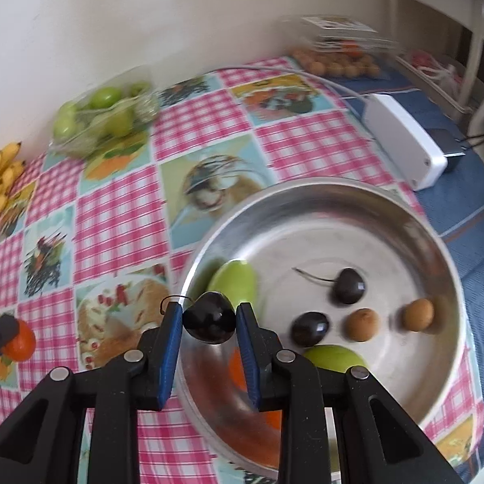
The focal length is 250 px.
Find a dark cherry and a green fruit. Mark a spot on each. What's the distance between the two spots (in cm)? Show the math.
Dark cherry: at (209, 320), depth ≈ 11.7 cm
Green fruit: at (339, 358), depth ≈ 13.3 cm
Difference across the image ≈ 9.4 cm
Depth difference = 13.3 - 11.7 = 1.6 cm
Distance = sqrt(difference across the image^2 + depth difference^2) = sqrt(9.4^2 + 1.6^2) = 9.5 cm
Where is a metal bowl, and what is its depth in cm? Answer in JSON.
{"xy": [319, 226], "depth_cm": 20.2}
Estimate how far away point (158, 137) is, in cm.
31.5
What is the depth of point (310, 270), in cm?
19.4
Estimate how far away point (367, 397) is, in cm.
5.4
